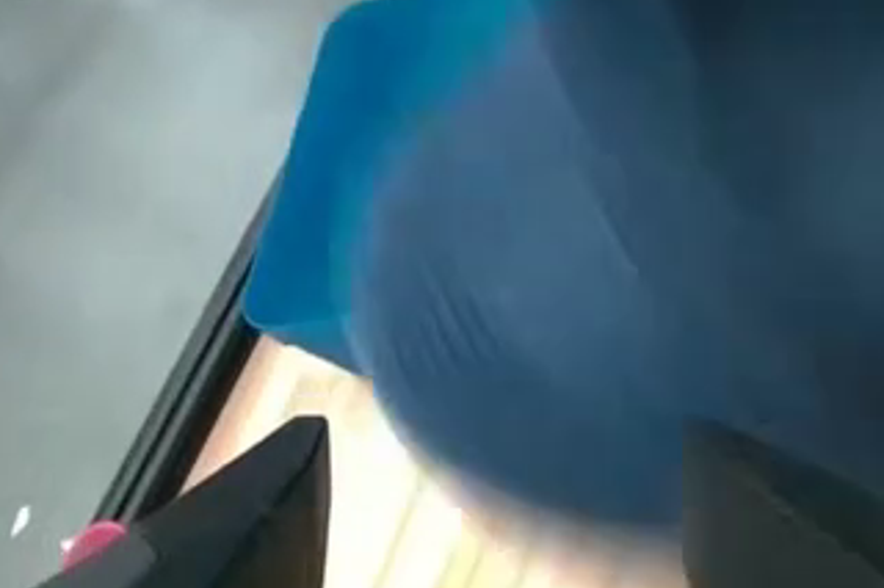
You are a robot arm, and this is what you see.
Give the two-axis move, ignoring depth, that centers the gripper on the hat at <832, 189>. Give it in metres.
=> 0.041 meters right / 0.031 meters up
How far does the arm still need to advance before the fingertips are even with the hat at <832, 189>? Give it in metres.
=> 0.014 meters
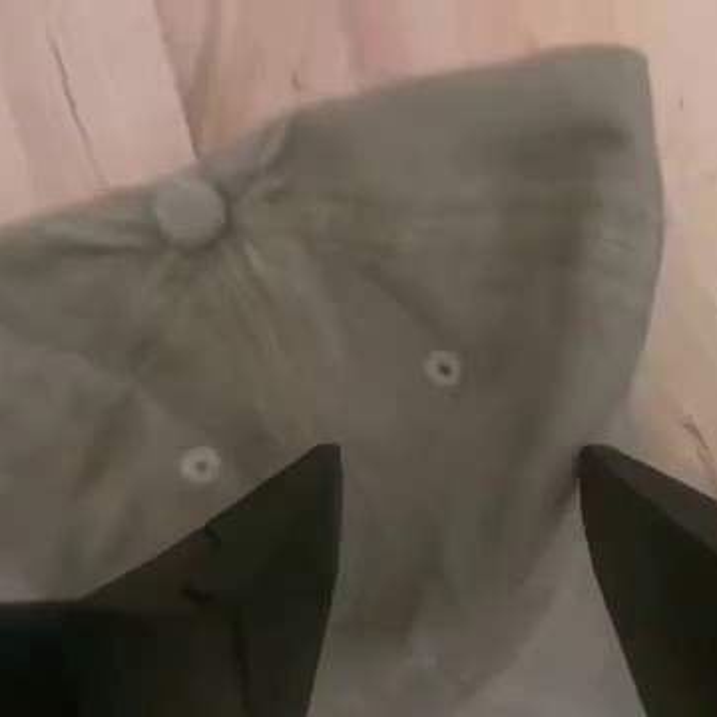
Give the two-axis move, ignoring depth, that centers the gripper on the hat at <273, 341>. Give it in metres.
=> 0.043 meters left / 0.005 meters up
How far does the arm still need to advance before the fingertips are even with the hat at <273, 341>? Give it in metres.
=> 0.053 meters
